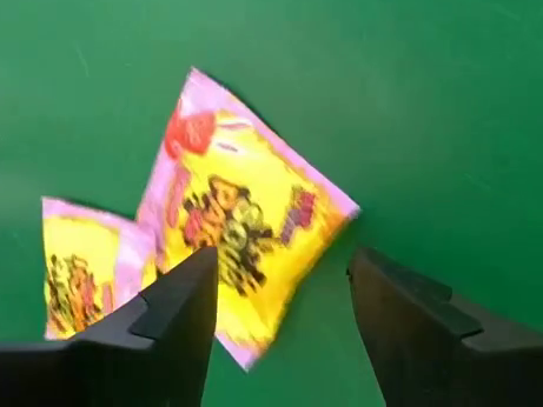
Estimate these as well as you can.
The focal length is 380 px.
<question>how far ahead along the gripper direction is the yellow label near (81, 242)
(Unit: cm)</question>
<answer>6.4 cm</answer>
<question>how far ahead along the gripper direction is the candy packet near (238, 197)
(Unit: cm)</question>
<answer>2.7 cm</answer>
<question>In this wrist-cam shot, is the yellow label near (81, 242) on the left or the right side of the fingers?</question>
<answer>left</answer>
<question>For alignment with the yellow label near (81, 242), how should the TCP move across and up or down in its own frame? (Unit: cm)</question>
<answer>9.0 cm left, 2.8 cm down</answer>
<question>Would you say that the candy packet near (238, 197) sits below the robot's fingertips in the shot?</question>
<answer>no</answer>
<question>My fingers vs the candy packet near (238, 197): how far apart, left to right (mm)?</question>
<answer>15 mm left</answer>
